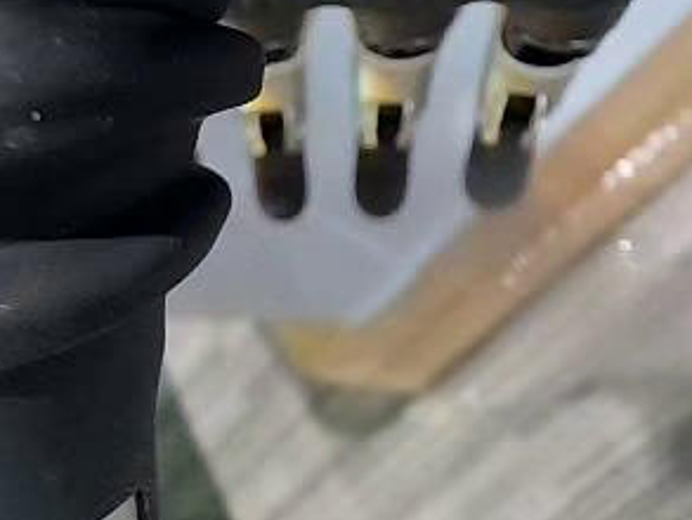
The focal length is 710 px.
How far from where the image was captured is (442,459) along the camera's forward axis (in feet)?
2.081

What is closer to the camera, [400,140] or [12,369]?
[12,369]

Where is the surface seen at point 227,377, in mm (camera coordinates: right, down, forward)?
(-129, 129, 766)

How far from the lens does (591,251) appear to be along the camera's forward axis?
23.64 inches

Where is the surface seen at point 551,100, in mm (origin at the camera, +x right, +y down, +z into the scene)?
(40, -31, 147)

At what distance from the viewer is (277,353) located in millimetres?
738

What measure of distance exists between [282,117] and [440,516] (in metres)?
0.555

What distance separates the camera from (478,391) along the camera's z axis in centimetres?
62.8

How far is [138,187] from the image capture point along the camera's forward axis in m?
0.056

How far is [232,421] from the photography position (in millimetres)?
753

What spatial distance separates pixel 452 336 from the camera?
0.631 metres

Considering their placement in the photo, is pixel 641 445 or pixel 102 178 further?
pixel 641 445

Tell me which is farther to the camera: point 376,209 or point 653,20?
point 653,20

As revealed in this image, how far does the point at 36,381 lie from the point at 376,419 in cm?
63.5

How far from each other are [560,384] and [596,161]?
0.588ft

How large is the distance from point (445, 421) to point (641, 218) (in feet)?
0.766

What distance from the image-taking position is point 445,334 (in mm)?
628

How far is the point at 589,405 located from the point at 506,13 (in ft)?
1.692

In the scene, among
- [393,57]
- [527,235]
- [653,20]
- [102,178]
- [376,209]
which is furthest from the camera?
[527,235]

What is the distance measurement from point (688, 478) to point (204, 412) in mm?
468

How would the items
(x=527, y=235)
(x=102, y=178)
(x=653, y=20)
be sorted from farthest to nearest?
(x=527, y=235) > (x=653, y=20) > (x=102, y=178)

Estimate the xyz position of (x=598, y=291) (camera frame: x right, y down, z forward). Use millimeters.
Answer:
(201, 27, 593)

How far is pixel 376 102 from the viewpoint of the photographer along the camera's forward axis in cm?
14.9
